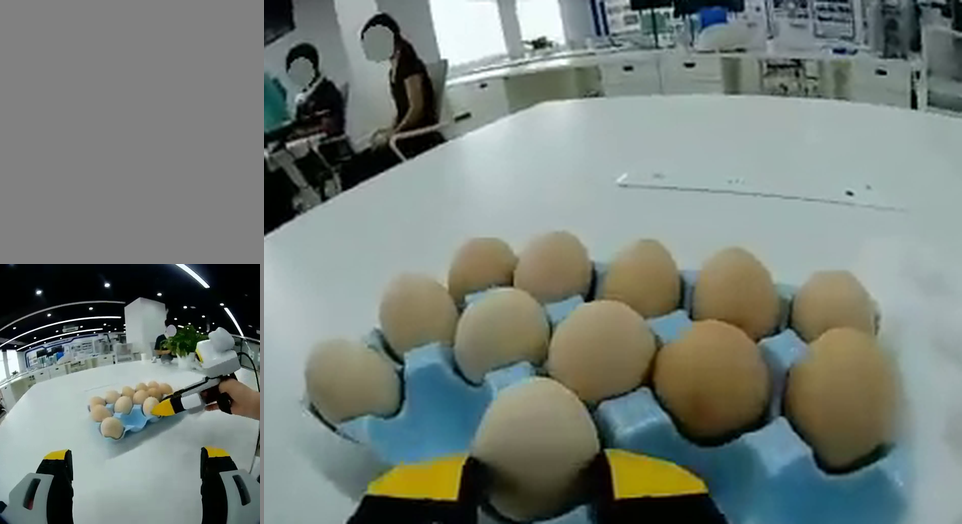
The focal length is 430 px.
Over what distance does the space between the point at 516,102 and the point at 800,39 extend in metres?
2.288

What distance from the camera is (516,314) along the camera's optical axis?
0.551 ft

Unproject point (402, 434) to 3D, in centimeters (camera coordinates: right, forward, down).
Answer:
(-8.2, 14.8, 7.1)

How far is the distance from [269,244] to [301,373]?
0.345 meters

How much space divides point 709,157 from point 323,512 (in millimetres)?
514

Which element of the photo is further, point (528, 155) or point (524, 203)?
point (528, 155)

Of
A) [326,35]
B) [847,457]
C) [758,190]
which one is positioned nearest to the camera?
[847,457]

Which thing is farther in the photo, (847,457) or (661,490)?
(847,457)

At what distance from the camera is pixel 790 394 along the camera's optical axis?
0.437 feet

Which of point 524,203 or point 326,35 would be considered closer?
point 524,203

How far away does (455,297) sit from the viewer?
219 millimetres

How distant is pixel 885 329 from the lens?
165 mm

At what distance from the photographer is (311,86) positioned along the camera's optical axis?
1.916 m

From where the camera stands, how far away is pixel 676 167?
1.612 ft

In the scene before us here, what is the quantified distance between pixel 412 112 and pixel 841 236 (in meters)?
2.102

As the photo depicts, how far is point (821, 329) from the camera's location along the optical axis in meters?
0.162

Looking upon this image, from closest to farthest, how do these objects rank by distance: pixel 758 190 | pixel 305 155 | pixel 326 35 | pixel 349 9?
pixel 758 190, pixel 305 155, pixel 349 9, pixel 326 35

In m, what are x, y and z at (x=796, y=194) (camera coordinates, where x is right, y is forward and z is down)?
(0.182, 0.391, -0.064)

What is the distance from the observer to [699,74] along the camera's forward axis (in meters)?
2.411

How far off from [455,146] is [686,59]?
6.840 feet

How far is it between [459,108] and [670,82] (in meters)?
1.810

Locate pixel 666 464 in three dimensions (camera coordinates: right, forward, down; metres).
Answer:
(0.016, 0.104, 0.053)

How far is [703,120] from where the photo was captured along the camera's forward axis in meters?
0.718
